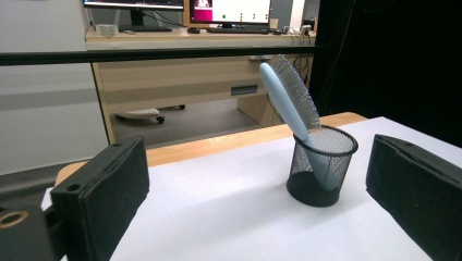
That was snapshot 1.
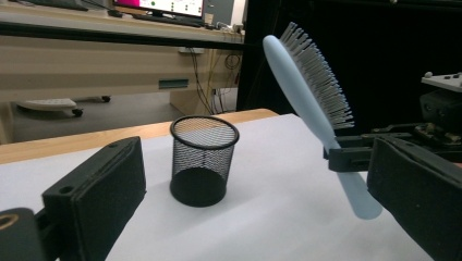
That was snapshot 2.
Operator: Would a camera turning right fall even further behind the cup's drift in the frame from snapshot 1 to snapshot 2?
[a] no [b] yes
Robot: [b]
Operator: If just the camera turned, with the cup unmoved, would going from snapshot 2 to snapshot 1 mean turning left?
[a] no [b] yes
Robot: [b]
